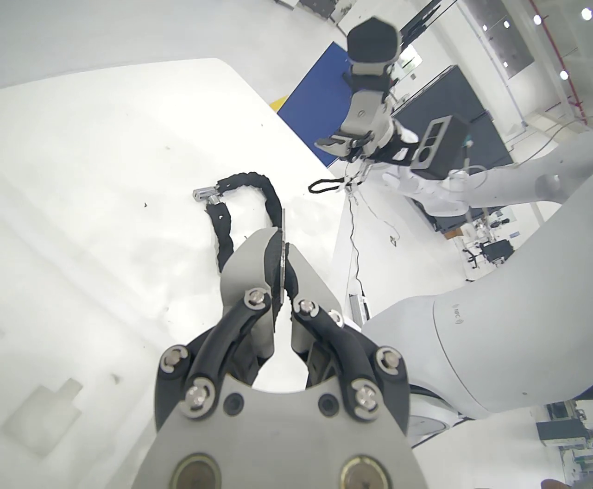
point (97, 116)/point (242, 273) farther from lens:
point (97, 116)
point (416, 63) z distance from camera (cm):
466
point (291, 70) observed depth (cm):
307
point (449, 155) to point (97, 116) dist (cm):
49
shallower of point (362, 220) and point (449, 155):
point (449, 155)
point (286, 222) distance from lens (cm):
50
